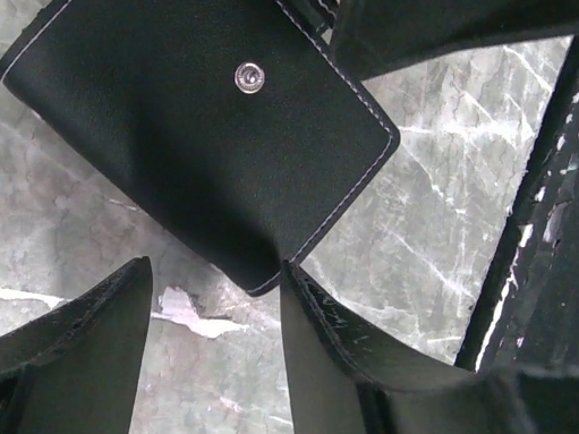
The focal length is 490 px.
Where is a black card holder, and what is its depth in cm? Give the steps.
Pixel: (244, 164)
Edge pixels: (123, 189), (287, 7)
Size in pixels = sqrt((287 - 123)^2 + (189 - 7)^2) = 245 px
True size: about 7.2 cm
Distance from the camera = focal length * true size / size in pixels = 490 * 7.2 / 245 = 14.4 cm
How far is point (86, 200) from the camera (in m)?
0.159
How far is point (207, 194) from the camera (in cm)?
14.9
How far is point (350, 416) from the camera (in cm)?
6.5
